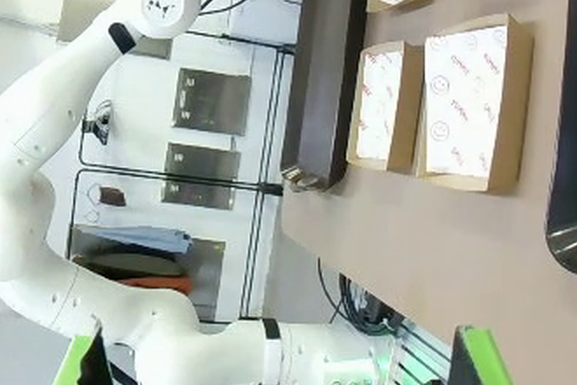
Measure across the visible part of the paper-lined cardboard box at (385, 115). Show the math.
True size ≈ 14.4 cm
Opposite edges: (378, 168), (395, 43)
Size in pixels = √((395 - 378)² + (168 - 43)²) = 126 px
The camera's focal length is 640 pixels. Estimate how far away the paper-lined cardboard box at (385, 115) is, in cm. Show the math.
Distance = focal length × true size / size in pixels = 640 × 14.4 / 126 = 73.1 cm
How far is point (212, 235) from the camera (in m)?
4.29
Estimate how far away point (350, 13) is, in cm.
84.7
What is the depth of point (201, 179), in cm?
429.3
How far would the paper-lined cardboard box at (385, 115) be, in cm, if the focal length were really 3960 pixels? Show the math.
Distance = focal length × true size / size in pixels = 3960 × 14.4 / 126 = 452.6 cm
